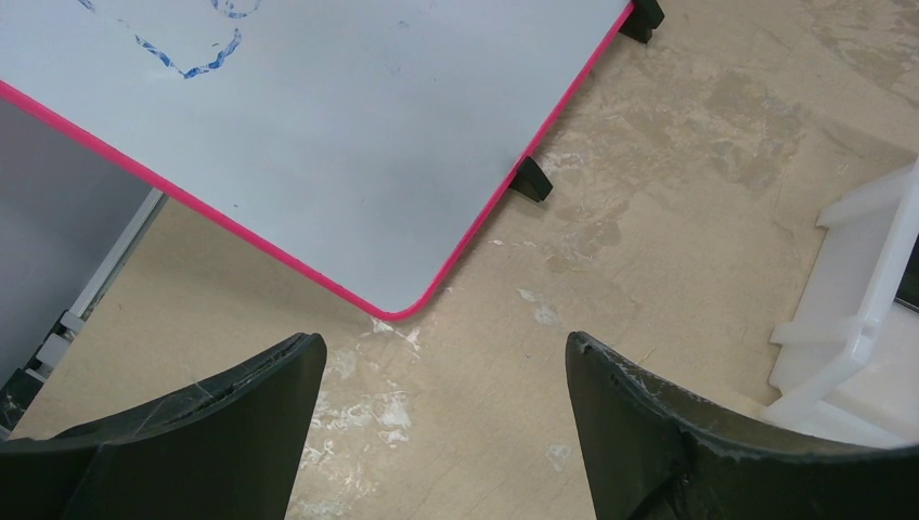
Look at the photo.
Question: Give me the side offset to the white bin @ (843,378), measured from the fingertips. Measure in centimeters.
Answer: Right 20.2 centimetres

Question: By how much should the gripper move forward to bring its tips level with the white bin? Measure in centimeters.
Answer: 3.5 centimetres

